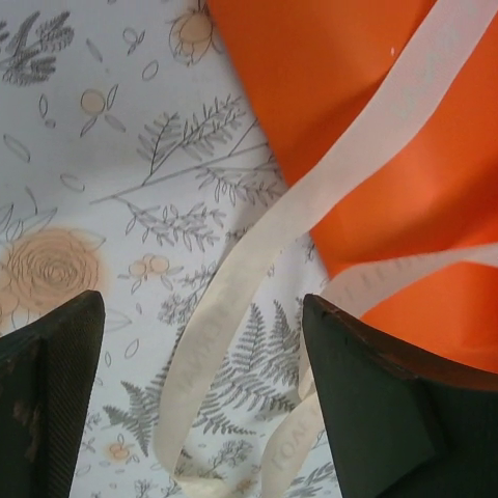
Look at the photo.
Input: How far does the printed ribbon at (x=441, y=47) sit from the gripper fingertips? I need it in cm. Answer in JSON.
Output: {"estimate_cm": 12.0}
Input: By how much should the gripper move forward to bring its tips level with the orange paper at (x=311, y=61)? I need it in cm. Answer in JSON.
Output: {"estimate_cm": 5.8}
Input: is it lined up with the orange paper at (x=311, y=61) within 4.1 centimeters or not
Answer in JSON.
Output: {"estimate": false}
